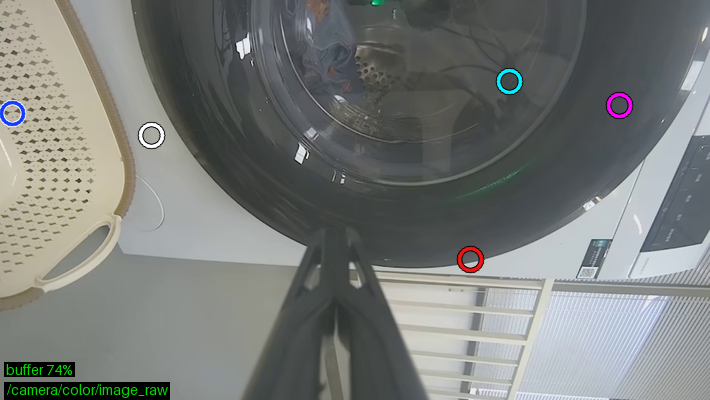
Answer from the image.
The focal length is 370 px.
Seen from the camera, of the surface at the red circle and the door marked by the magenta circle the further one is the surface at the red circle.
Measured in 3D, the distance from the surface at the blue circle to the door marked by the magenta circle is 593 mm.
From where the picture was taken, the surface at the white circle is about 420 mm away.
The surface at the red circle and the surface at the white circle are 378 mm apart.
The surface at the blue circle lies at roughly 384 mm from the camera.
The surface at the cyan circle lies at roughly 332 mm from the camera.
